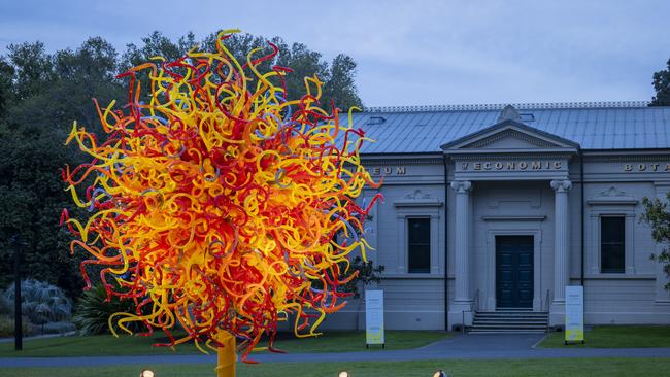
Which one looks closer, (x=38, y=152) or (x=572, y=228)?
(x=572, y=228)

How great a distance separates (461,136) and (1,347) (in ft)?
62.5

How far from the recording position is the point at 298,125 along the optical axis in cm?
880

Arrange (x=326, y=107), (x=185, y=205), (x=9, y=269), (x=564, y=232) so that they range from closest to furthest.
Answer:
(x=185, y=205) → (x=564, y=232) → (x=9, y=269) → (x=326, y=107)

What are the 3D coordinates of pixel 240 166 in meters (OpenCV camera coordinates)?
(-0.66, -0.16, 8.18)

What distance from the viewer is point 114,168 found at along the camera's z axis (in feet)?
28.4

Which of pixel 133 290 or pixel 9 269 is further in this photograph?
pixel 9 269

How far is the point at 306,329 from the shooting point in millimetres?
44375

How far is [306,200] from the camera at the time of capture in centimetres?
860

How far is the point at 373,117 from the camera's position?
50.2m

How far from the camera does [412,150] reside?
44.4 metres

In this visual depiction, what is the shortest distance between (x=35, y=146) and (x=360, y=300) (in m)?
23.0

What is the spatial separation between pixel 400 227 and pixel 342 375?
3593 centimetres

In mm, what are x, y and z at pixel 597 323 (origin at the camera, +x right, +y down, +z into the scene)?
(9338, 4825, 41625)

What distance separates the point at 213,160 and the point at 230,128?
259 millimetres

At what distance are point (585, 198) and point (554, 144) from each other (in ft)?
8.41

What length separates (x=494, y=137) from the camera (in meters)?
41.7

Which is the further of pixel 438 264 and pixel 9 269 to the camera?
pixel 9 269

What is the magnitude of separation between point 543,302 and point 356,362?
15.1m

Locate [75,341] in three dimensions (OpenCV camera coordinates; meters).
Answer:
(-8.88, 5.24, 40.06)

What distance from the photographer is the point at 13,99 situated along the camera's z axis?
7794 cm

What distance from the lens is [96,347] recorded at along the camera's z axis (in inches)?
1452

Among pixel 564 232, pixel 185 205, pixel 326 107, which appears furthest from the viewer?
pixel 326 107
